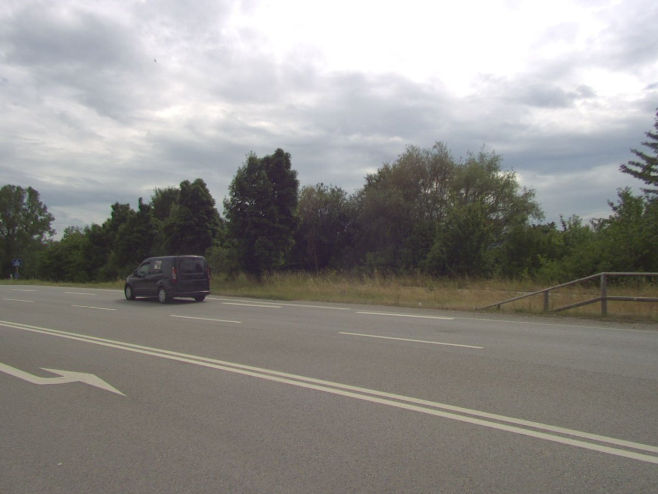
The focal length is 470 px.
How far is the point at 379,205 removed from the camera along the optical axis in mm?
34866

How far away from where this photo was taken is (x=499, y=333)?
951 centimetres

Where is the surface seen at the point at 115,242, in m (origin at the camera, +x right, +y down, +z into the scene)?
(-21.02, -0.41, 44.92)

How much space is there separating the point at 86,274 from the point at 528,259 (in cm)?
4498

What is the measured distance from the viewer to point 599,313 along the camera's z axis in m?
12.0

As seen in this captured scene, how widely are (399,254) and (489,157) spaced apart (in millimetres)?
10944

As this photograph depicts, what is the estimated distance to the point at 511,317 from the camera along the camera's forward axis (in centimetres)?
1234

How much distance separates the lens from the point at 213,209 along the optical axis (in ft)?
122

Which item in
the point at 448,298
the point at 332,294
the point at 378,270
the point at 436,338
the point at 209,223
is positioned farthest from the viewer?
the point at 209,223

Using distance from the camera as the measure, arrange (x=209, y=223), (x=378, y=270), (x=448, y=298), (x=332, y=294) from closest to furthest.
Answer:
(x=448, y=298)
(x=332, y=294)
(x=378, y=270)
(x=209, y=223)

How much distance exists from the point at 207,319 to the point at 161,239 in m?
33.0

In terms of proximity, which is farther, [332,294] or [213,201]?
[213,201]

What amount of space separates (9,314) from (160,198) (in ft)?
148

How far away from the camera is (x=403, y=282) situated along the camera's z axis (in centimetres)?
2874

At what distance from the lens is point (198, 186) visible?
36.9 metres

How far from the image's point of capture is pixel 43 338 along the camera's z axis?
943 cm

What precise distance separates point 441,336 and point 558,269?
17.2 m

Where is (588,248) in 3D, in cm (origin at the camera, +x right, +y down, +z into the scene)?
(1238, 9, 2313)

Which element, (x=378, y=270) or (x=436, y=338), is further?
(x=378, y=270)

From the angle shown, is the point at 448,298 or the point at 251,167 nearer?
the point at 448,298

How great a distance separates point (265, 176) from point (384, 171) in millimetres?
12741

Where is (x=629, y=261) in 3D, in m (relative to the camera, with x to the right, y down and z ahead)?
(13.86, 0.64, 22.43)

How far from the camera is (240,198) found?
1141 inches
